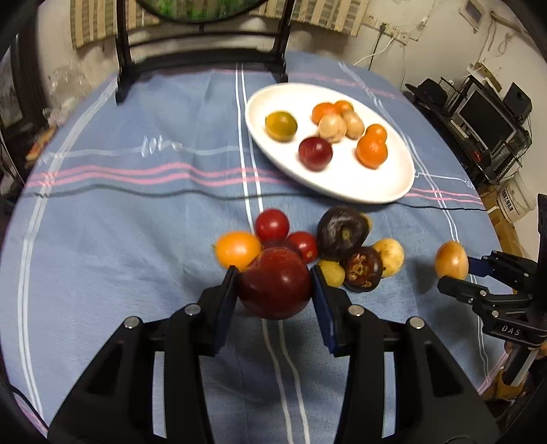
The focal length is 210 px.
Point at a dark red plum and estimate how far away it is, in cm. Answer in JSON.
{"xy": [275, 283], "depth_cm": 9.8}
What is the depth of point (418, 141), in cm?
34.5
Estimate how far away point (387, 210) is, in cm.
23.8
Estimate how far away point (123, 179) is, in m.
0.20
